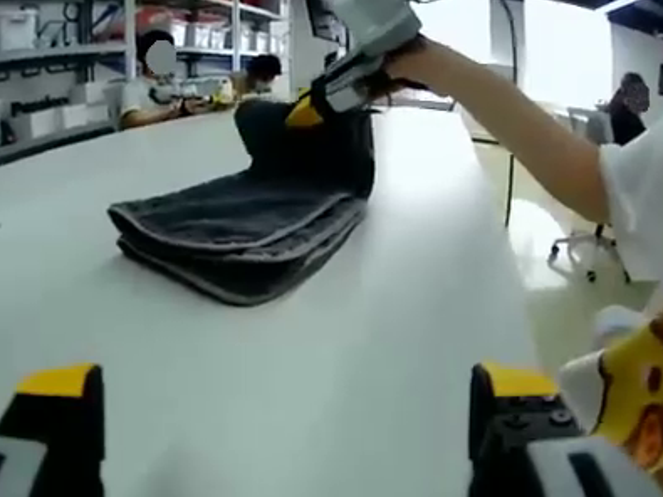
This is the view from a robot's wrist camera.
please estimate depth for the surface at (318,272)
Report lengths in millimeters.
around 286 millimeters
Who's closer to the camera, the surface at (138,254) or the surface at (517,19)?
the surface at (138,254)
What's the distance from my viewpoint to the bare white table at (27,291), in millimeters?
around 220 millimeters
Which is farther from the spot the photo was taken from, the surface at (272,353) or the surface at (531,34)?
the surface at (531,34)
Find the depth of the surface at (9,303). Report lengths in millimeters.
around 201 millimeters
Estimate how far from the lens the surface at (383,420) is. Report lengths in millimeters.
around 161 millimeters
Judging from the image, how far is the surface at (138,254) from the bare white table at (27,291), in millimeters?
around 115 millimeters
